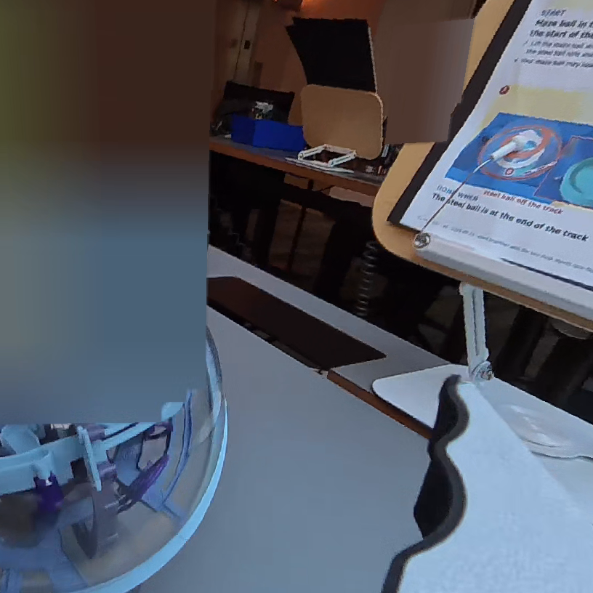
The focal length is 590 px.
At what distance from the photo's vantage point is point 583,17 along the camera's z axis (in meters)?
0.504

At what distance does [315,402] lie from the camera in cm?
50.2

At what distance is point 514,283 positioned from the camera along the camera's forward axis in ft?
1.488

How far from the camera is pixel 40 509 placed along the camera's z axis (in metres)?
0.182

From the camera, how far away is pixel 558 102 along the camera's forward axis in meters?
0.495

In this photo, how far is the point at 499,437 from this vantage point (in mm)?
111

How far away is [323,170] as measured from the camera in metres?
2.227

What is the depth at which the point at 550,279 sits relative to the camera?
43.6 centimetres

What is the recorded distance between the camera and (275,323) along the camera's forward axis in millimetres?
665
